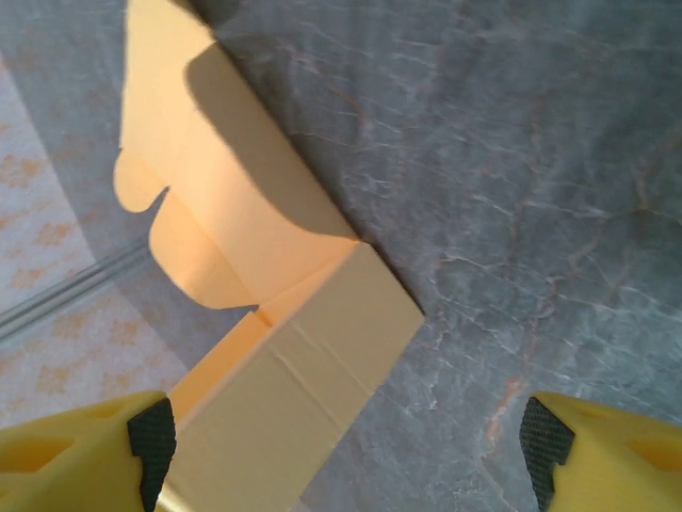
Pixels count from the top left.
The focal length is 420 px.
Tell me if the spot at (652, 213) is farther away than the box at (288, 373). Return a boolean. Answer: False
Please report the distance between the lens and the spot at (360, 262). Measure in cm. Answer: 15.8 cm, roughly.
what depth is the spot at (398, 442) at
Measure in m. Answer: Close to 0.255 m.
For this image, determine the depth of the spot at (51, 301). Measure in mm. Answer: Approximately 715 mm.
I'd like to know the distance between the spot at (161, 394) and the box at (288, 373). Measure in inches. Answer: Close to 2.0 in.
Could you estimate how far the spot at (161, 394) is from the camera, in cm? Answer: Looks like 8.9 cm.
